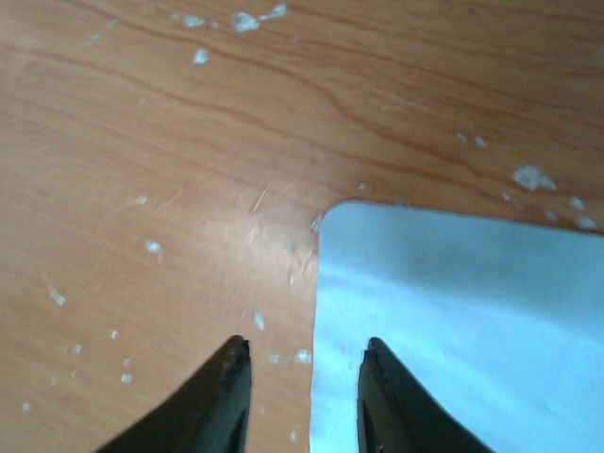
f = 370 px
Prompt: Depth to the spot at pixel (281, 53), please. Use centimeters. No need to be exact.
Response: The camera's distance to the spot at pixel (281, 53) comes out to 10 centimeters.

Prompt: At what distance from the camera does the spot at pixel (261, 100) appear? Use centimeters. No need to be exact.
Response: In camera coordinates, the spot at pixel (261, 100) has a depth of 10 centimeters.

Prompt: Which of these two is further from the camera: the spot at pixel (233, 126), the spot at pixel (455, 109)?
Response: Of the spot at pixel (233, 126) and the spot at pixel (455, 109), the one sitting further away is the spot at pixel (233, 126).

